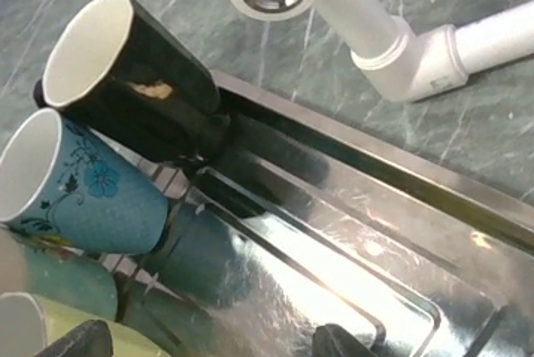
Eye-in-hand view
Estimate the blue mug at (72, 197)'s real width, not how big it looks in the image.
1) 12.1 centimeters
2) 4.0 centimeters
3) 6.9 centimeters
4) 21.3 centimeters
3)
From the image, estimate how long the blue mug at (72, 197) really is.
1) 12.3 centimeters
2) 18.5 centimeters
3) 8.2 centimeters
1)
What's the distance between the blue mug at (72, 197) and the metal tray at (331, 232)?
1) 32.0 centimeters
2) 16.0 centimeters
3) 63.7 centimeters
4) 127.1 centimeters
2)
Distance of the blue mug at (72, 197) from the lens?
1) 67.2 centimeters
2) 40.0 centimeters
2)
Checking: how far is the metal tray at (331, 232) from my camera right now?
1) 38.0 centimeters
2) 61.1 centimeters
1)
